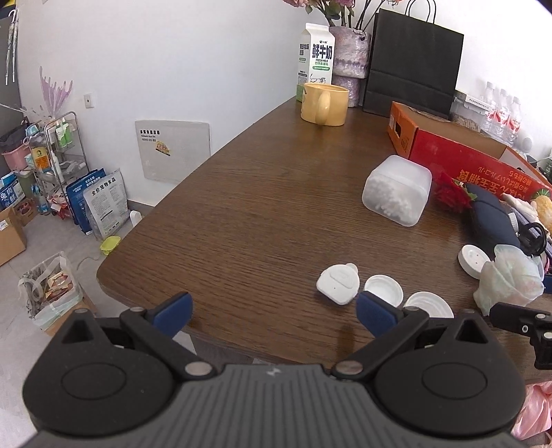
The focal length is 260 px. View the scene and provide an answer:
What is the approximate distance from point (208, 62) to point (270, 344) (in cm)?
97.2

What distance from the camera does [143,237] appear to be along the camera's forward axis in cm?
20.7

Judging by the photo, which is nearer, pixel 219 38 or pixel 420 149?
pixel 420 149

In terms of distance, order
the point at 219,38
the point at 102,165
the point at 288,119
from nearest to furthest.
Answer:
1. the point at 288,119
2. the point at 219,38
3. the point at 102,165

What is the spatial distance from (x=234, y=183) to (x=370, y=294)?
201 mm

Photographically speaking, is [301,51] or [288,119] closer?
[288,119]

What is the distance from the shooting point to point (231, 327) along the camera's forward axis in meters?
0.15

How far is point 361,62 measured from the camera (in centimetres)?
56.9

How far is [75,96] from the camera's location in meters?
1.02

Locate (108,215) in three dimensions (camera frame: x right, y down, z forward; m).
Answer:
(-0.919, -0.084, 1.210)

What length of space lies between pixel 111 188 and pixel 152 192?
0.26m

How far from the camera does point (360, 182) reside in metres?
0.30

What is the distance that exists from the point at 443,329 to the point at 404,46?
0.74 m

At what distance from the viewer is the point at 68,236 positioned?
48.28 inches

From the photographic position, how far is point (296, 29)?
2.102 feet

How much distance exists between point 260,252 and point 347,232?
8.3 centimetres

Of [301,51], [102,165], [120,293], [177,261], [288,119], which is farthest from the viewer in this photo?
[102,165]

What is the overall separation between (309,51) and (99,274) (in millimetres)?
652

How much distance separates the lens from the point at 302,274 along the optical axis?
0.19 meters

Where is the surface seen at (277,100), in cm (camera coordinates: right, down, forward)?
(1.0, -45.0, 81.7)

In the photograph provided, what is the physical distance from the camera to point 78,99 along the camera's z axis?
1.03 m

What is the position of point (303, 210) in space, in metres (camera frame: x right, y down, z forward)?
(0.028, -0.019, 0.250)

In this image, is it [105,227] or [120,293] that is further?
[105,227]
